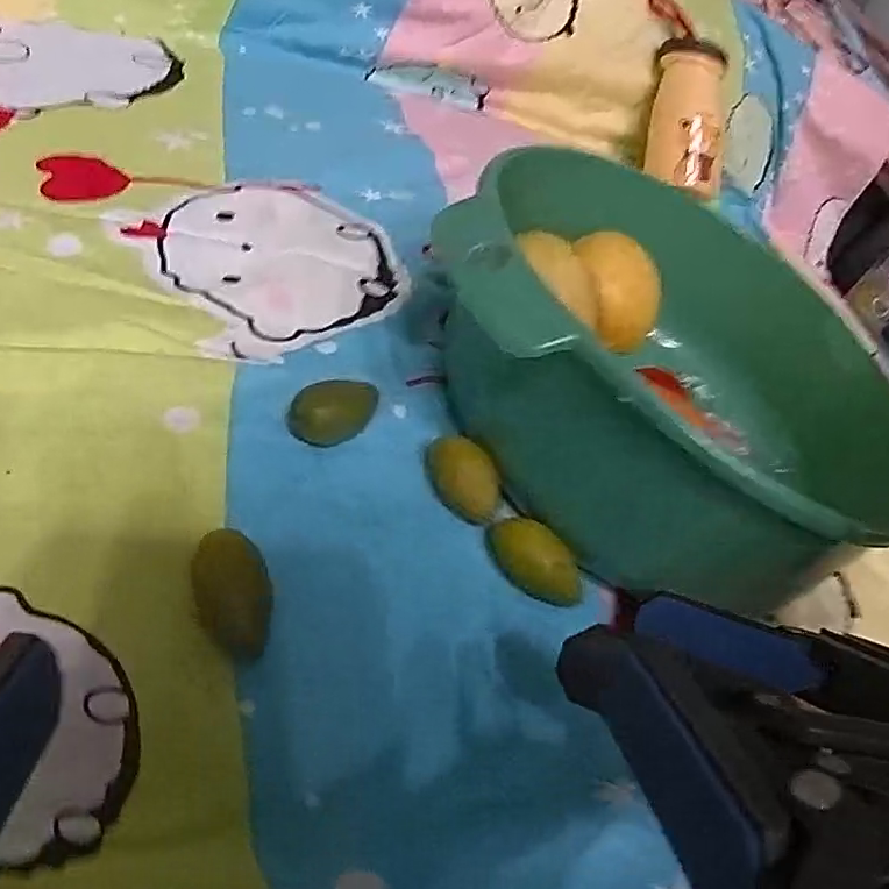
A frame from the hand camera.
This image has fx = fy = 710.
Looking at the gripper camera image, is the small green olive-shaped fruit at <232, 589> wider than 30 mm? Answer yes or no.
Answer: No.
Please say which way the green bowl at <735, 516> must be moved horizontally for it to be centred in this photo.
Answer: left
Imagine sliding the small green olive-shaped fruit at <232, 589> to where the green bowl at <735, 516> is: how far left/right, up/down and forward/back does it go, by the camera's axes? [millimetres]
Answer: 127 right; 15 up; 2 forward
